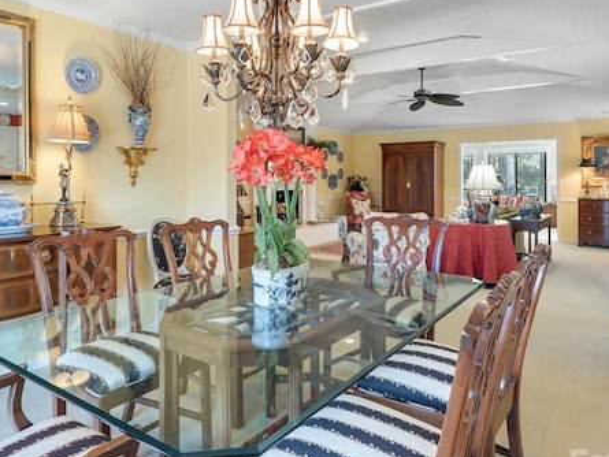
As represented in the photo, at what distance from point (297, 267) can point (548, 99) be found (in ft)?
24.1

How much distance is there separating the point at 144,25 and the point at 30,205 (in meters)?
1.56

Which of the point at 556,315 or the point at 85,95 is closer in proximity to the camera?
the point at 85,95

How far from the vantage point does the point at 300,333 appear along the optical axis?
67.4 inches

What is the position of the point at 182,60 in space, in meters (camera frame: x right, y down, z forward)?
(-1.04, -1.42, 3.82)

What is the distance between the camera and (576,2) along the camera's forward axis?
11.1ft

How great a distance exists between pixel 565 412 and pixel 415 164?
790cm

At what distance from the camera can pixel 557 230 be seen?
9.55 m

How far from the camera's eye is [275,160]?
1.67 metres

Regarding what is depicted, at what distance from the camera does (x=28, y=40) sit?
2777 millimetres

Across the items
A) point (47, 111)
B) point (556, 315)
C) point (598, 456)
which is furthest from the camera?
point (556, 315)

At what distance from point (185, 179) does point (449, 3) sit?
244cm

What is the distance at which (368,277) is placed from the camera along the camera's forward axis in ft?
8.99

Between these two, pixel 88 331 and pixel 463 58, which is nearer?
pixel 88 331

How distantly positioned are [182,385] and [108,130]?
245 centimetres

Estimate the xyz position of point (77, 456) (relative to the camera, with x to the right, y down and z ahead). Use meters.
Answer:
(-0.59, 0.59, 1.21)

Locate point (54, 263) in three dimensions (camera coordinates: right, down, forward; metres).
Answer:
(-1.36, 0.19, 2.47)

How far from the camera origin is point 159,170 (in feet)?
12.2

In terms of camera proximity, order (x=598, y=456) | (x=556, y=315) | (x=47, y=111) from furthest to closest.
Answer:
(x=556, y=315) → (x=47, y=111) → (x=598, y=456)

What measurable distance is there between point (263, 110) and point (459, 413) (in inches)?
78.2

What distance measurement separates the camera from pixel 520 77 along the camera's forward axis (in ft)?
21.7

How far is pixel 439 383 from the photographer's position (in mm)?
1734
